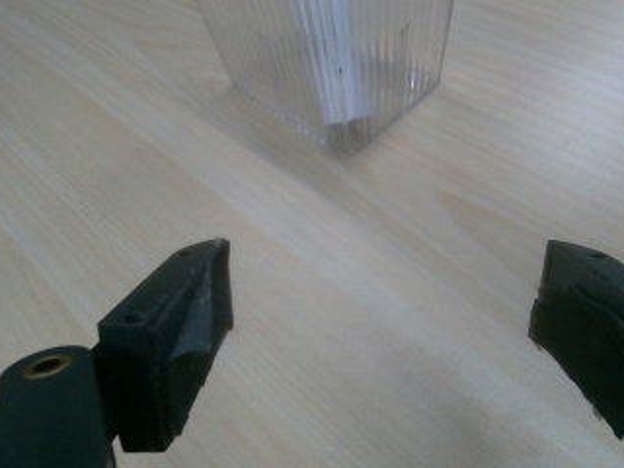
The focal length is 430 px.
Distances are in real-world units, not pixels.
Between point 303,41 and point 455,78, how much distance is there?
0.348ft

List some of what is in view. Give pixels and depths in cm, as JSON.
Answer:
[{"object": "white toothbrush", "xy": [342, 49], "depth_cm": 16.3}]

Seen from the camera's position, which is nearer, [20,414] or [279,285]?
[20,414]

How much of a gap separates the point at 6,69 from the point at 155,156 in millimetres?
158

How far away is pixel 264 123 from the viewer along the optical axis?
0.236m

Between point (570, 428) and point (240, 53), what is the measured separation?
215mm

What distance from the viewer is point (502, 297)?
0.527ft

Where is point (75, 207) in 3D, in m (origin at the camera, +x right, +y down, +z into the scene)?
(-0.118, -0.013, 0.222)

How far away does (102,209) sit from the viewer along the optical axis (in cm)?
21.8

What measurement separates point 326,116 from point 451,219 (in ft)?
0.244

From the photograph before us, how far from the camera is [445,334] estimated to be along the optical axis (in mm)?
156

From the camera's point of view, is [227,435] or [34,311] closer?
[227,435]

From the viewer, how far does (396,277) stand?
17.3 centimetres

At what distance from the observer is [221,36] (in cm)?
22.1

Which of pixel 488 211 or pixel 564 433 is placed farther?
pixel 488 211

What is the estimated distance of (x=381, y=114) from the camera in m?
0.206

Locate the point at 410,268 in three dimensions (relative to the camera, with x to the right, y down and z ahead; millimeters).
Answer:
(41, 14, 174)

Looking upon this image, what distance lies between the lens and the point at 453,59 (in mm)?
243
